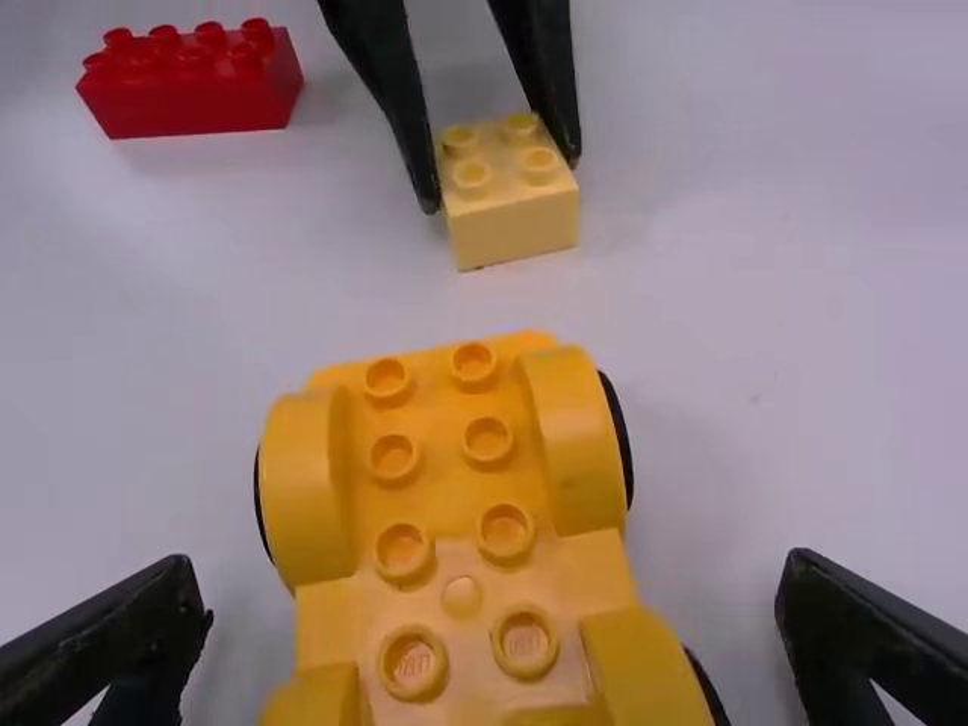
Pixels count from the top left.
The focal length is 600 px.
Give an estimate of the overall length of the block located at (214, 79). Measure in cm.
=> 6.9 centimeters
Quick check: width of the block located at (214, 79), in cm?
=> 3.0 centimeters
